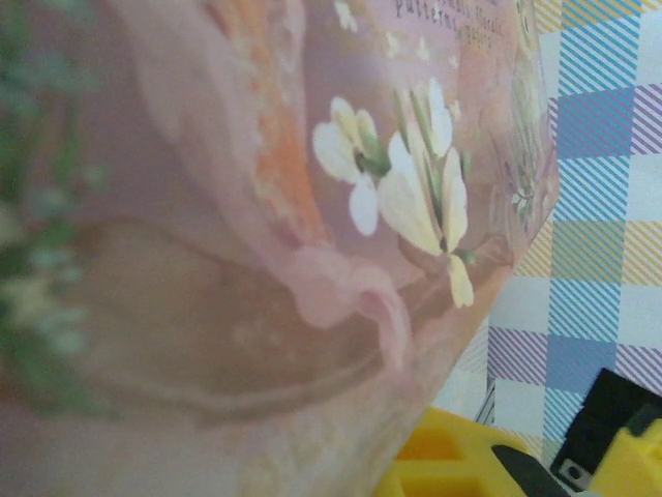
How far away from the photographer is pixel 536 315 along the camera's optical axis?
0.625 metres

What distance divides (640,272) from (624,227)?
66mm

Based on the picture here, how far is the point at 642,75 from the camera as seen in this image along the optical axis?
51.9 cm

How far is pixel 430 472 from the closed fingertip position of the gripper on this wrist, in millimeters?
37

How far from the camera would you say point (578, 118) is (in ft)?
1.845

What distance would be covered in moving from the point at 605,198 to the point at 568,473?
0.475 meters

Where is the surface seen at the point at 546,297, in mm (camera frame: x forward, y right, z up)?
(614, 337, -73)

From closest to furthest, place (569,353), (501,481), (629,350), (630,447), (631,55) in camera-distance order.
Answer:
1. (501,481)
2. (630,447)
3. (631,55)
4. (629,350)
5. (569,353)

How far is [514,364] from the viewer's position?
65.2 cm

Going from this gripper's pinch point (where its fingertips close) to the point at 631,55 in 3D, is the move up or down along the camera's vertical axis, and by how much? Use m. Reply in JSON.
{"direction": "up", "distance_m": 0.288}

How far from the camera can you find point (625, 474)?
0.474ft

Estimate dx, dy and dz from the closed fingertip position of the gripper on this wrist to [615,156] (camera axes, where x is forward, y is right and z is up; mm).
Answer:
(452, 394, 161)

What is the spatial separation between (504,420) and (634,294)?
0.283 m

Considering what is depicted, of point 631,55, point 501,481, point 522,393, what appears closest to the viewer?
point 501,481

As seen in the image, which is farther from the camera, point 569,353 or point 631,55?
point 569,353

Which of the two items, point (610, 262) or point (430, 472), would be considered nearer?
point (430, 472)

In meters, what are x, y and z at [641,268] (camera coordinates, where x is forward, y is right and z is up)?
(0.547, 0.431, -0.026)

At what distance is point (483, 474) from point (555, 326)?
2.138 ft

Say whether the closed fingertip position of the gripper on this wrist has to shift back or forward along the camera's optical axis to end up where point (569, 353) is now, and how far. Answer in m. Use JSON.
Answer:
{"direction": "forward", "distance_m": 0.515}

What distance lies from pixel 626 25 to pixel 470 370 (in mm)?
490

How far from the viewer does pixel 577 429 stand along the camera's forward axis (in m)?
0.206

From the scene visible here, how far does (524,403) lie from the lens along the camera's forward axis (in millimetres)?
651

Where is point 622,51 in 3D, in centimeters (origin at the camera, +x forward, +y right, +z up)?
(52.7, 38.9, 26.0)

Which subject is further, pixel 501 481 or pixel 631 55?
pixel 631 55

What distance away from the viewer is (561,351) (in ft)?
2.011

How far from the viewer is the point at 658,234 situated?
1.748 ft

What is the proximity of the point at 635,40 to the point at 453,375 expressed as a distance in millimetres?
487
